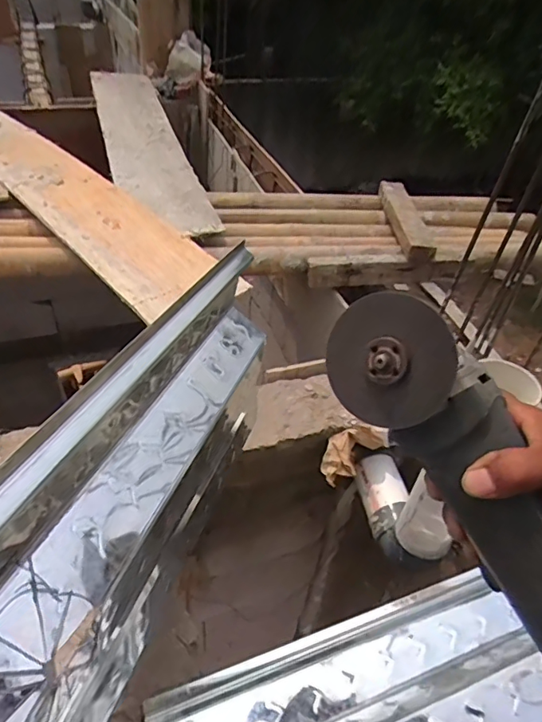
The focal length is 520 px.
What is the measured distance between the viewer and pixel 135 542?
36.8cm

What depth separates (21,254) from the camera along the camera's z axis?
996 mm

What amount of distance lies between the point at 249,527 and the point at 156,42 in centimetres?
162.8

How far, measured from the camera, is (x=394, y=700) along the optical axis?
547 millimetres

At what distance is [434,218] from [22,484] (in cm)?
120.5

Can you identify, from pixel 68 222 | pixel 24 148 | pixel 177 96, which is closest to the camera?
pixel 68 222

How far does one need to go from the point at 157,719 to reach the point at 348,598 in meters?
0.839

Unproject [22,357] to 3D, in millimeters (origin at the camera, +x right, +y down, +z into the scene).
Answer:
(-1138, -16, 2366)

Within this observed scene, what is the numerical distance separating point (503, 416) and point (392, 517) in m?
0.524

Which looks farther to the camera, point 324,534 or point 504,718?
point 324,534

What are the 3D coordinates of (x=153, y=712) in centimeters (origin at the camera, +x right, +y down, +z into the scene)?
(-12.2, 36.5, 53.7)

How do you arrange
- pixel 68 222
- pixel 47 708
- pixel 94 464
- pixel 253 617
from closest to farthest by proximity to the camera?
pixel 47 708 → pixel 94 464 → pixel 68 222 → pixel 253 617

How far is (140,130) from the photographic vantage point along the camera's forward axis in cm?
150.2

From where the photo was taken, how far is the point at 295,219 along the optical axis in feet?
3.967

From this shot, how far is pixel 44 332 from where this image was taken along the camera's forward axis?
2.335 m

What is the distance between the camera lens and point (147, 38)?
1779 mm

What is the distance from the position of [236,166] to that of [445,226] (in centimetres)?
70.0

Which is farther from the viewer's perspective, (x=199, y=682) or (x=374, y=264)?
(x=374, y=264)

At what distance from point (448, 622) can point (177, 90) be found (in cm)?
183.6

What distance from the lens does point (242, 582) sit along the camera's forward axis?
1.081 m

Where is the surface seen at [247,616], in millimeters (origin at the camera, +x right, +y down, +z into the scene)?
(-52, 566, 1145)

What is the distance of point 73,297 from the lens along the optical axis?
7.489ft
